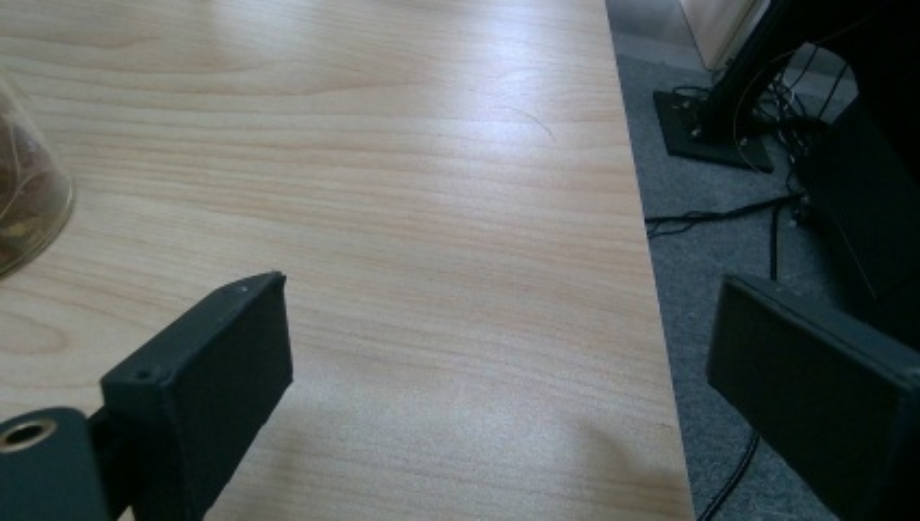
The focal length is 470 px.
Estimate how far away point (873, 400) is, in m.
0.06
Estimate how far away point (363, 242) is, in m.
0.14
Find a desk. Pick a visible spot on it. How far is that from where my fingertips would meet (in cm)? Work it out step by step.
Where the fingertips would meet: at (496, 287), depth ~ 11.2 cm
Desk: at (435, 218), depth ~ 14.9 cm
Ahead = object depth - fingertip depth = 14.9 - 11.2 = 3.7 cm
Right of the fingertips ~ -1.6 cm
Down from the fingertips ~ -2.0 cm
Straight-line distance = sqrt(ahead**2 + right**2 + down**2) = sqrt(3.7**2 + (-1.6)**2 + (-2.0)**2) = 4.5 cm
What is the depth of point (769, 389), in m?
0.08
